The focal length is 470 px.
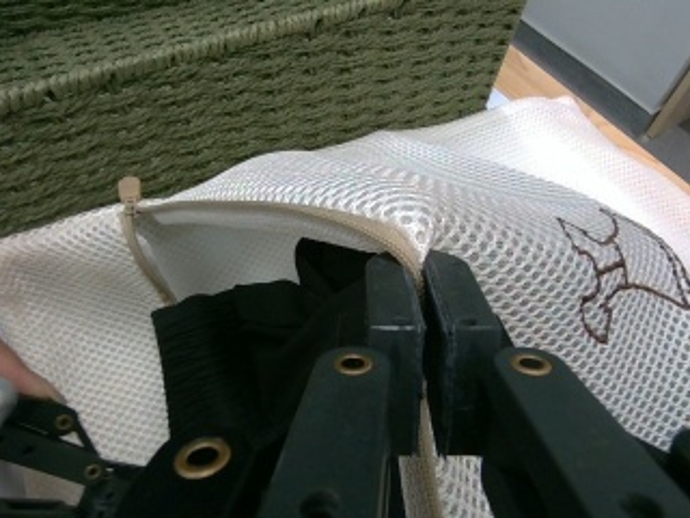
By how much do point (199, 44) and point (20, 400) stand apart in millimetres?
162

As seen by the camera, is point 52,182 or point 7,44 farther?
point 7,44

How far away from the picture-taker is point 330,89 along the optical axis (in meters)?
0.277

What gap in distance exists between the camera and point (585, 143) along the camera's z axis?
1.140 feet

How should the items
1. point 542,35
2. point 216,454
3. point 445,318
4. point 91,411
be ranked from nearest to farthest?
1. point 216,454
2. point 445,318
3. point 91,411
4. point 542,35

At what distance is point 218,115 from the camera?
0.253 meters

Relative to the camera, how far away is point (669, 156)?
1242 millimetres

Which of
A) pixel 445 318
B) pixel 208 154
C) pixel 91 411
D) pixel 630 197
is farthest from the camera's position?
pixel 630 197

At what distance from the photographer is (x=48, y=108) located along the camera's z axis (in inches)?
8.07

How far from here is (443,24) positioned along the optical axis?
0.938 feet

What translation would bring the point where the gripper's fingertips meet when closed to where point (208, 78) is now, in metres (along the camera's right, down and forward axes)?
(-0.082, -0.095, 0.122)

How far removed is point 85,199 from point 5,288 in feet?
0.180

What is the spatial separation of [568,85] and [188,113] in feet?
4.764

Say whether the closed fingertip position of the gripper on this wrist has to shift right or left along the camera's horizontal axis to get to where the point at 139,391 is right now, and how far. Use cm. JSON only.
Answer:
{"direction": "left", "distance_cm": 11.4}

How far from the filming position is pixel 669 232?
12.01 inches

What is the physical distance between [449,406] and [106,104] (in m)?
0.210

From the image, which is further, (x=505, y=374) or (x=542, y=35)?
(x=542, y=35)

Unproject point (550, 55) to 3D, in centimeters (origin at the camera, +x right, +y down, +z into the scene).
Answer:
(63.9, -63.3, 141.0)

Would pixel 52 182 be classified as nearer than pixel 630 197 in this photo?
Yes

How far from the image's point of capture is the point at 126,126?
23.0 centimetres

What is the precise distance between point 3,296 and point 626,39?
1.482 meters

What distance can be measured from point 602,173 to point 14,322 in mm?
372

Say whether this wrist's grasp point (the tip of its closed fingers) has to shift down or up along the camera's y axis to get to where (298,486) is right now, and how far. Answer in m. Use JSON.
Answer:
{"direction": "down", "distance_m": 0.017}

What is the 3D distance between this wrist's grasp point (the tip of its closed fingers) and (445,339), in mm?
36

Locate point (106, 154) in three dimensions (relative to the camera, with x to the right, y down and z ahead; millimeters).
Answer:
(-117, -52, 236)

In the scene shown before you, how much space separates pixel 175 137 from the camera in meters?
0.249

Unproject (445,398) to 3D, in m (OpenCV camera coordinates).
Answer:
(0.017, 0.023, 0.077)
